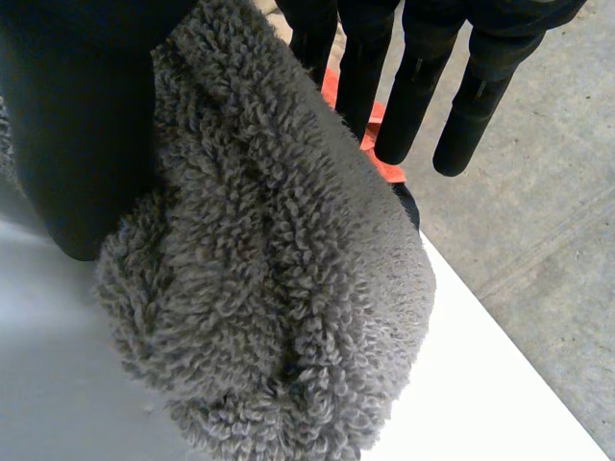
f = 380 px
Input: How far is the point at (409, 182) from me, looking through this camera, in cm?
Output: 71.3 cm.
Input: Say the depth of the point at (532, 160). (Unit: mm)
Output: 592 mm.
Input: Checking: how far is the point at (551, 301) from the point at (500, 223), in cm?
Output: 13.6 cm.
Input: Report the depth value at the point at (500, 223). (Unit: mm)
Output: 603 mm.
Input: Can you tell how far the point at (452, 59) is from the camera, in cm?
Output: 71.0 cm.
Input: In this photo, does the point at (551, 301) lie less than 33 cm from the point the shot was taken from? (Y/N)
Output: N.
